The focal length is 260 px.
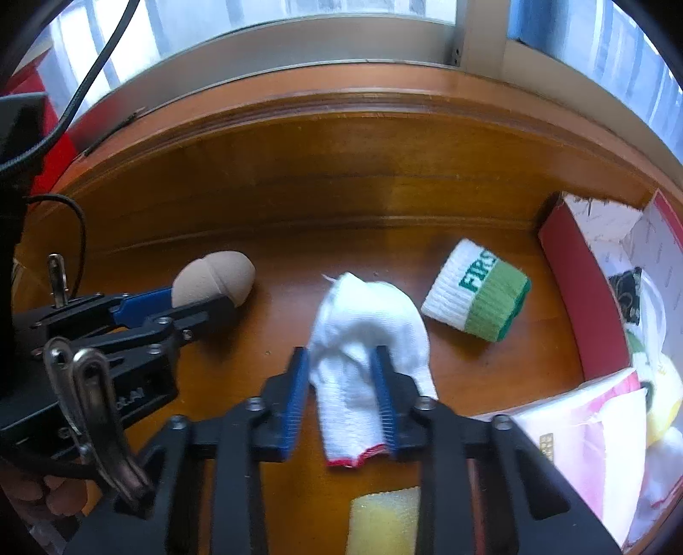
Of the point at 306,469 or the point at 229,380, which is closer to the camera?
the point at 306,469

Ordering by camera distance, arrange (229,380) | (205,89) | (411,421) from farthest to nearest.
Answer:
(205,89), (229,380), (411,421)

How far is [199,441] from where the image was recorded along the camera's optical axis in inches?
2.38

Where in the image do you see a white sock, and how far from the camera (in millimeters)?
(367,312), 115 millimeters

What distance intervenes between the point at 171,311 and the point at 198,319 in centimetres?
1.4

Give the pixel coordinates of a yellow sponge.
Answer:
(384, 521)

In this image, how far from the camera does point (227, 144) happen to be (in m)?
0.12

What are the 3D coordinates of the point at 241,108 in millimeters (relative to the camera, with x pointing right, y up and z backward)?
(-57, 101, -116)

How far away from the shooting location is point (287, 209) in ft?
0.57

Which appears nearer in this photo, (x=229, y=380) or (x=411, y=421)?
(x=411, y=421)

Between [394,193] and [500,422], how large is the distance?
0.468 ft

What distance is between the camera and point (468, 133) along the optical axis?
119 mm

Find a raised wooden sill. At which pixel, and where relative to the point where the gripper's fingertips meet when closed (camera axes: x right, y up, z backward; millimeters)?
(341, 98), offset (-2, 136, 15)

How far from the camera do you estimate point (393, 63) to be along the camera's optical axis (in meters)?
0.15

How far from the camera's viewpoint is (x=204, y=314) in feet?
0.38

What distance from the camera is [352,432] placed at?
0.11 metres

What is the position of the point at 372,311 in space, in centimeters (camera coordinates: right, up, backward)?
(1.3, -1.1, -11.5)

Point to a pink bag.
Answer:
(589,435)

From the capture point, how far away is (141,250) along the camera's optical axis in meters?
0.19

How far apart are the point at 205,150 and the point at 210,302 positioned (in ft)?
0.30

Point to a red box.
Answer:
[572,281]
